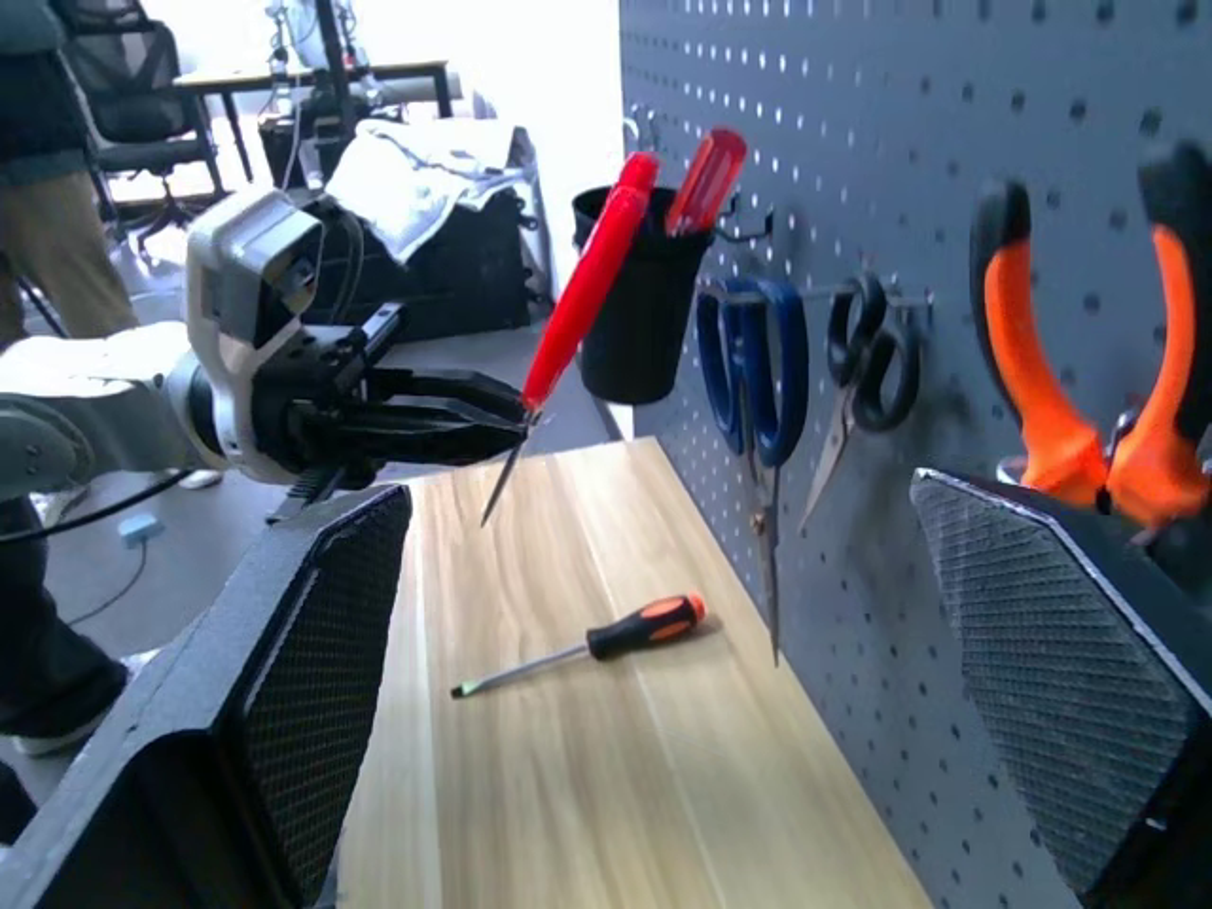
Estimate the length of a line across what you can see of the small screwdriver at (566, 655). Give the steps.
Physical size: about 17.9 cm
Opposite edges: (454, 698), (702, 605)
Size in pixels = sqrt((702 - 454)^2 + (698 - 605)^2) = 265 px
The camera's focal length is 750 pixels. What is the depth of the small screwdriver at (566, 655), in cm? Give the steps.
Depth = focal length * physical size / size in pixels = 750 * 17.9 / 265 = 50.7 cm
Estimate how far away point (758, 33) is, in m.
0.357
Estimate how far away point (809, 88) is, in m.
0.322
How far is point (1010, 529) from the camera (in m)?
0.082
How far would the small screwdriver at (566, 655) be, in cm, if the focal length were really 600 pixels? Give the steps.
Depth = focal length * physical size / size in pixels = 600 * 17.9 / 265 = 40.5 cm
